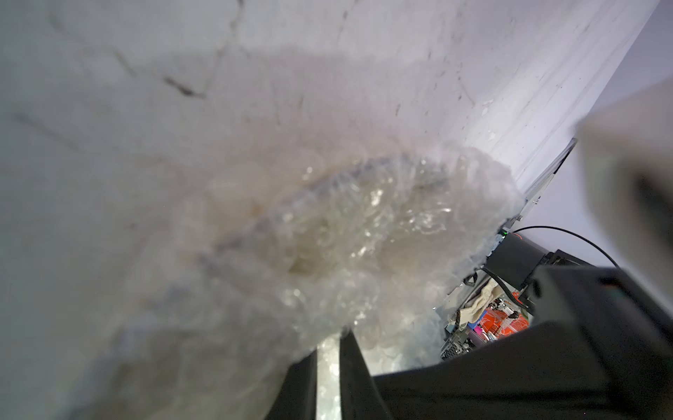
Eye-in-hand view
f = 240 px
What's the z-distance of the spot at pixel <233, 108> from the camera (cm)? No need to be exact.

5 cm

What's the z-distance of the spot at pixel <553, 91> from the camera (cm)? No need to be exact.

17 cm

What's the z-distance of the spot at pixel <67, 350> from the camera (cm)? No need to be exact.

5 cm

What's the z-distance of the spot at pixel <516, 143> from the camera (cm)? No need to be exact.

18 cm

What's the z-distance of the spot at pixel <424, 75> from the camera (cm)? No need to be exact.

7 cm

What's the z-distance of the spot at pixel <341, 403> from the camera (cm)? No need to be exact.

7 cm

